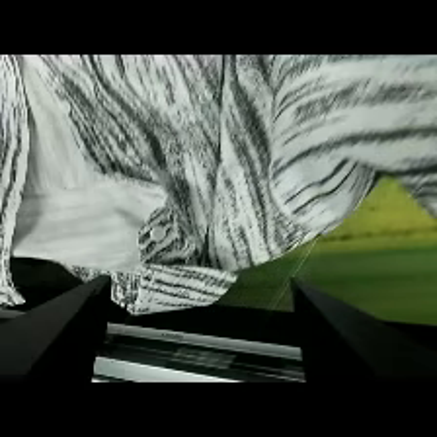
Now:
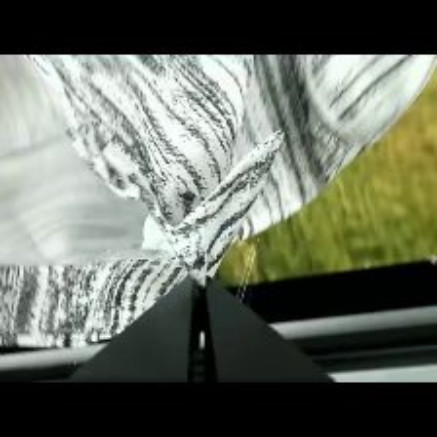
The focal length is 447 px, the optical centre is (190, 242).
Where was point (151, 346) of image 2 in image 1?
on the gripper
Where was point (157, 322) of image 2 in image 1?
on the gripper
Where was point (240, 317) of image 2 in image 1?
on the gripper
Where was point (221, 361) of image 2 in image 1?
on the gripper
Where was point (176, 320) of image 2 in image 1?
on the gripper
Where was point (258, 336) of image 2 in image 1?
on the gripper
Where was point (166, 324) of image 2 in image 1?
on the gripper
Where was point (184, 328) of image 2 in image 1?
on the gripper
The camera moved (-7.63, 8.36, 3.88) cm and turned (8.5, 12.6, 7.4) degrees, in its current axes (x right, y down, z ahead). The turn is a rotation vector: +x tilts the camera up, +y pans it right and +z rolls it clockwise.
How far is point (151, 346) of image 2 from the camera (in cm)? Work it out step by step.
Match in image 1: it moves with the camera, so can't triangulate
Estimated depth ≈ 10.6 cm
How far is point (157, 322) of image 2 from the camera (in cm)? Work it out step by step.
Match in image 1: it moves with the camera, so can't triangulate
Estimated depth ≈ 11.9 cm
